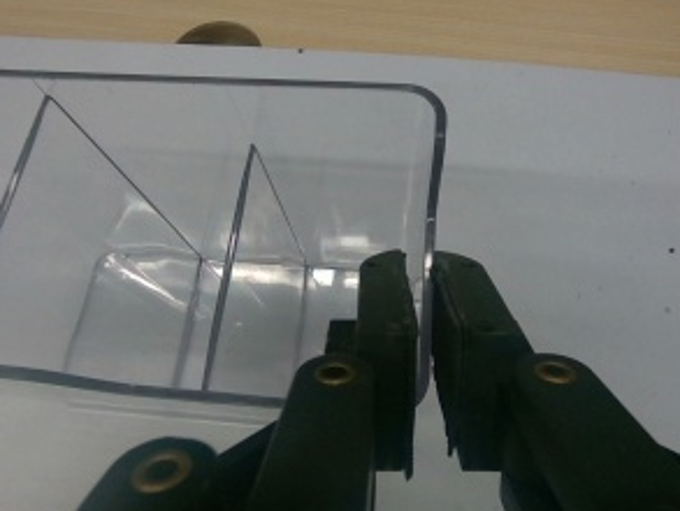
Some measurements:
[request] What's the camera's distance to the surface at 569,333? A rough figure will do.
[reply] Maybe 17 cm.
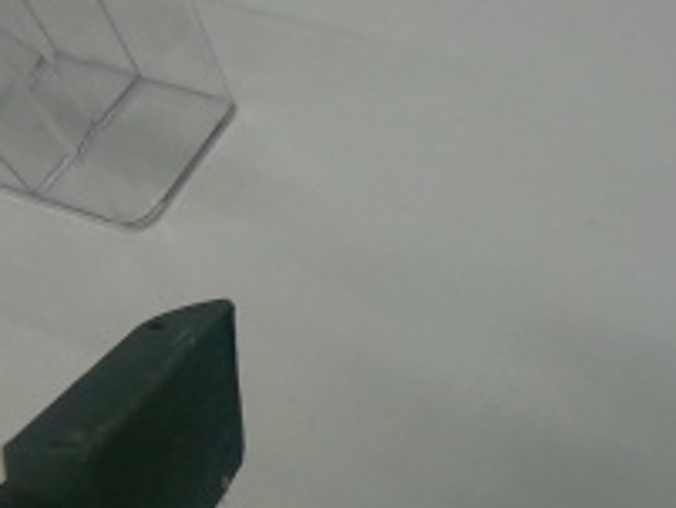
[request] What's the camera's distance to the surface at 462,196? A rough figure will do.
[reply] Maybe 22 cm.
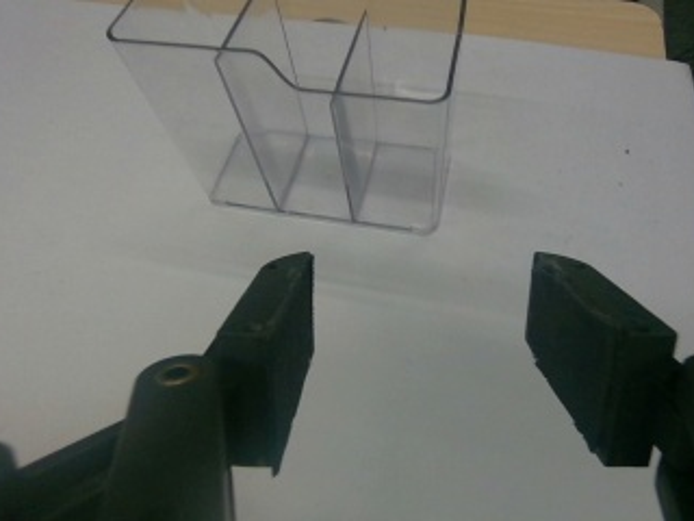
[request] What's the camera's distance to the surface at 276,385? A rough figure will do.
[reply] Maybe 7 cm.
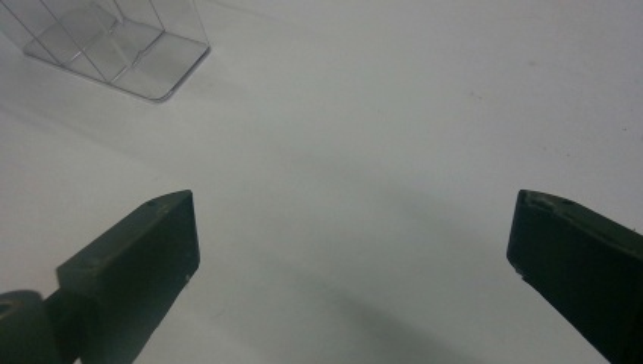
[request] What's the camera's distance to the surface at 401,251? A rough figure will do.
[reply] Maybe 16 cm.
